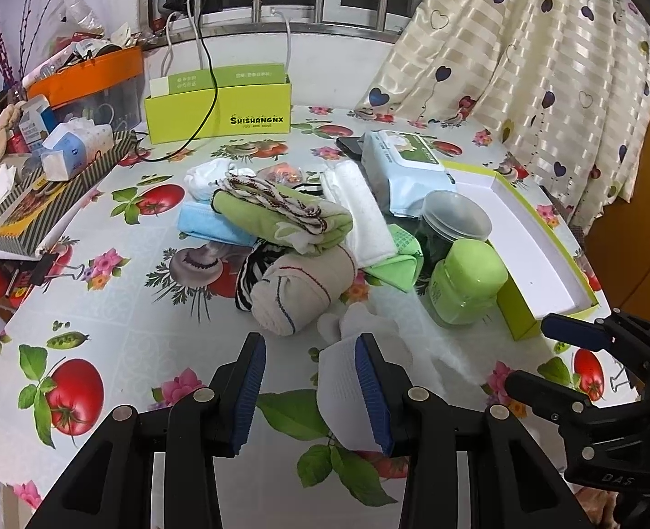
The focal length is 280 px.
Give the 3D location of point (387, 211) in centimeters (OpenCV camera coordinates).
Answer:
(6.8, -5.7, 29.6)

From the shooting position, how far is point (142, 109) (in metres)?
0.530

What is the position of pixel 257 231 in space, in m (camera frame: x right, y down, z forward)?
(-0.049, -0.024, 0.198)

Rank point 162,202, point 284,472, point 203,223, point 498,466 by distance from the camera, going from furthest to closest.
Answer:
point 162,202, point 203,223, point 284,472, point 498,466

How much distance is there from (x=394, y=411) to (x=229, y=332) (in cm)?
15.3

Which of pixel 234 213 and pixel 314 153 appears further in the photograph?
pixel 314 153

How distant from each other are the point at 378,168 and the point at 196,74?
34.9 centimetres

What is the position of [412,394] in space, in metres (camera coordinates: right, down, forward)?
(0.027, 0.039, 0.076)

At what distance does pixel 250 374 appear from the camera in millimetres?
92

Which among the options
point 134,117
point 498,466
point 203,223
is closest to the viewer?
point 498,466

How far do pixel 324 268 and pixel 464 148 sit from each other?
534 mm

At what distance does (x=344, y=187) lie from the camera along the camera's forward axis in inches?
9.93

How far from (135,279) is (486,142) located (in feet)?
2.213

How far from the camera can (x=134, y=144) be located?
0.416 meters

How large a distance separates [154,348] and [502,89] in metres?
0.864

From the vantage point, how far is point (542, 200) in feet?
1.246

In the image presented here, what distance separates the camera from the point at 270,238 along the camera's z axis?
19.3 cm

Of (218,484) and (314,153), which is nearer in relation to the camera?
(218,484)

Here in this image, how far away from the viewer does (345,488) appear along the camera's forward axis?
0.129 metres

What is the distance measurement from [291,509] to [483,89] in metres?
0.805

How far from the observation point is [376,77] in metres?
0.538

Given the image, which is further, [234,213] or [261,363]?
[234,213]

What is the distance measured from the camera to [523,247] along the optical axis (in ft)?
1.013
